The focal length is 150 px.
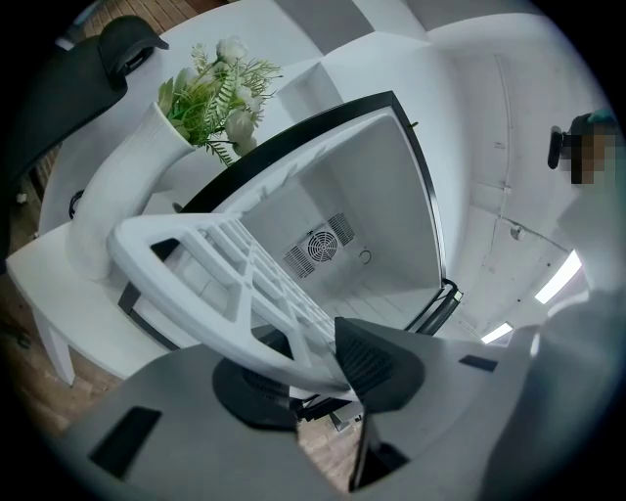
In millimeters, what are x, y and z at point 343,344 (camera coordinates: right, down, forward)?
(20, 63, 85)

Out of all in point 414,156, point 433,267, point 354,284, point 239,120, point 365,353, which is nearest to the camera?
point 365,353

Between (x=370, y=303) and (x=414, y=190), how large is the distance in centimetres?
28.1

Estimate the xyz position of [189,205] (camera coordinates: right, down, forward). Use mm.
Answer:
(-106, -36, 101)

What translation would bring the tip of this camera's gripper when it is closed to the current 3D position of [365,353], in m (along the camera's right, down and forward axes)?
(0.019, 0.001, -0.045)

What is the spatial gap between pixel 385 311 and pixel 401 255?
0.137 metres

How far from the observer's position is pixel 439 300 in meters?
0.264

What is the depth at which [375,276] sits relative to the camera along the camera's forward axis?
40.5 cm

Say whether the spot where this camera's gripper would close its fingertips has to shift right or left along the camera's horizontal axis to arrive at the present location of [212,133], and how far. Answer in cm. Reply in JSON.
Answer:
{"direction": "left", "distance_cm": 12.0}

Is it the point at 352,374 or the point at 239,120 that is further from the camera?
the point at 239,120

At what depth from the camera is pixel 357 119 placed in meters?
0.123

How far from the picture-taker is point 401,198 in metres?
0.218

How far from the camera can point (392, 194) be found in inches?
8.95

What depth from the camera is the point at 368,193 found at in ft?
0.910

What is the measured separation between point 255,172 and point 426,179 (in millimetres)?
220

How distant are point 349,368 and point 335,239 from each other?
314mm

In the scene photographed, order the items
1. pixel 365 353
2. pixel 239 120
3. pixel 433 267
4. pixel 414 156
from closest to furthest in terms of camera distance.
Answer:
pixel 365 353, pixel 239 120, pixel 414 156, pixel 433 267

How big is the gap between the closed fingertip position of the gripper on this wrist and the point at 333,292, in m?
0.329

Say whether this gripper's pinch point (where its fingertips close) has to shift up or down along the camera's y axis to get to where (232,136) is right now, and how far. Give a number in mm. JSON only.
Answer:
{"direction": "up", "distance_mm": 177}

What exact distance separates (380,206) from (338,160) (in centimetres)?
12.5

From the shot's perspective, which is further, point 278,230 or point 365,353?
point 278,230

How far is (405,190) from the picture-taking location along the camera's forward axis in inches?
7.89

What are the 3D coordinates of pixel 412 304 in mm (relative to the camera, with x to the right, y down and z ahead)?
(220, 126, 281)

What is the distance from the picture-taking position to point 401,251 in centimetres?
31.2

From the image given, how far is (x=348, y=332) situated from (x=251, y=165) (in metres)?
0.143

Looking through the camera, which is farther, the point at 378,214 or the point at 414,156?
the point at 378,214

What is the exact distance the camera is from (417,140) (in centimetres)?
14.8
